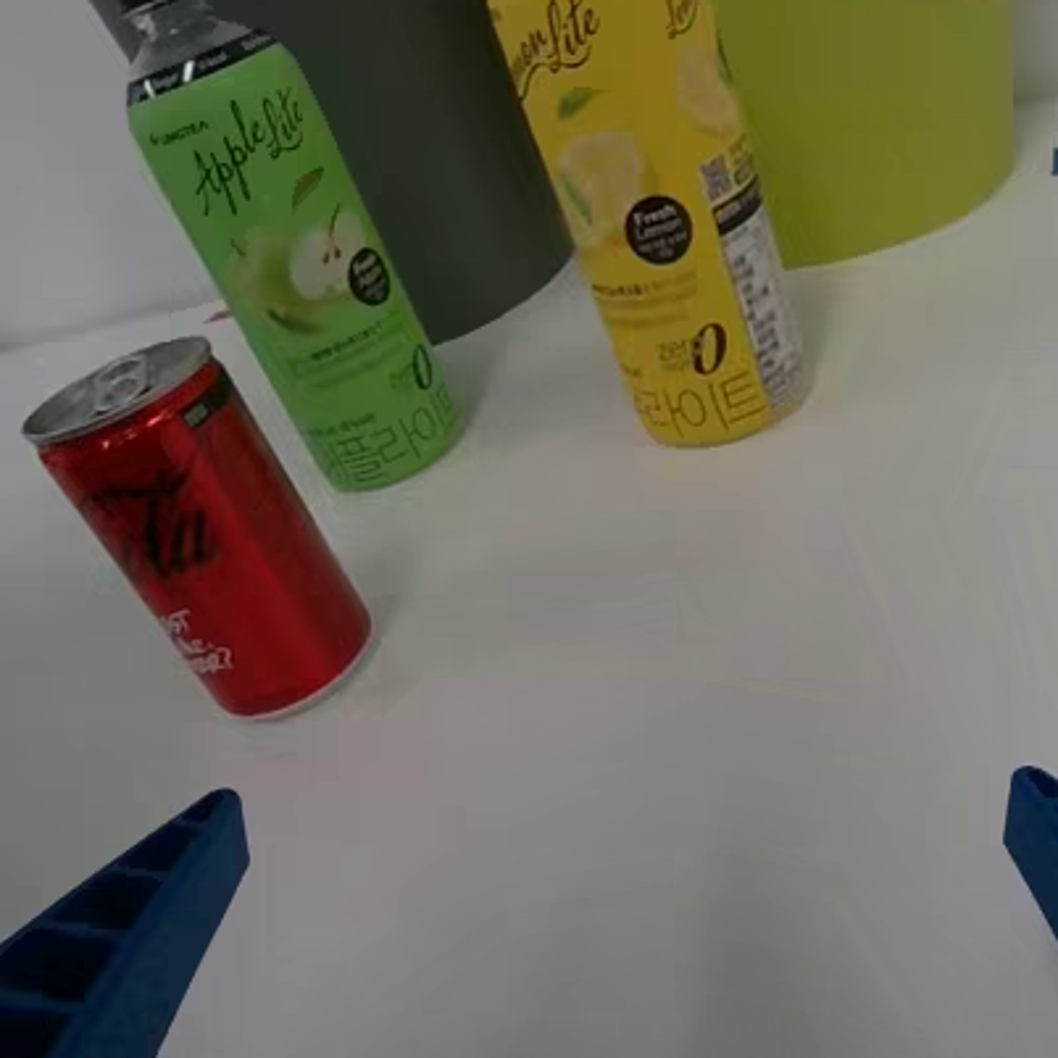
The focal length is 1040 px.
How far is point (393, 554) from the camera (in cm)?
36.9
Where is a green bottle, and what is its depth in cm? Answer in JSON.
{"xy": [288, 232], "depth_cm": 36.3}
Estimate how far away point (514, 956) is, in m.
0.212
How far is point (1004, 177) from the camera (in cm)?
46.9
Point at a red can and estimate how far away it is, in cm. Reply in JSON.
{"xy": [203, 527], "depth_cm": 27.4}
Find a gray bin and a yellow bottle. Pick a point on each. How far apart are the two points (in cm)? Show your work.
Gray bin: at (372, 38), depth ~ 46.1 cm
Yellow bottle: at (646, 117), depth ~ 29.7 cm
Offset across the image ~ 15.5 cm
Depth offset = 46.1 - 29.7 = 16.4 cm
Distance = sqrt(offset across the image**2 + depth offset**2) = sqrt(15.5**2 + 16.4**2) = 22.6 cm
